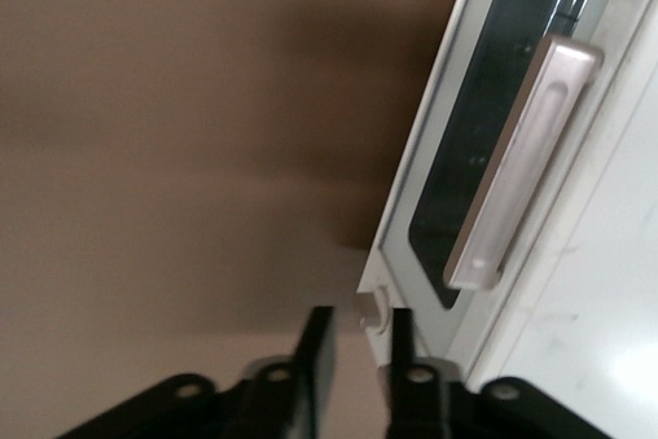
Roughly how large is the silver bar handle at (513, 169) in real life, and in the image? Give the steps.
True size ~ 13.1 cm
Edge pixels: (457, 288), (575, 42)
Size in pixels = sqrt((575 - 457)**2 + (288 - 42)**2) = 273 px
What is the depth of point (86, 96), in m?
0.329
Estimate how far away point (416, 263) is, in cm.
35.7
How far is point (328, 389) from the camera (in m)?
0.136
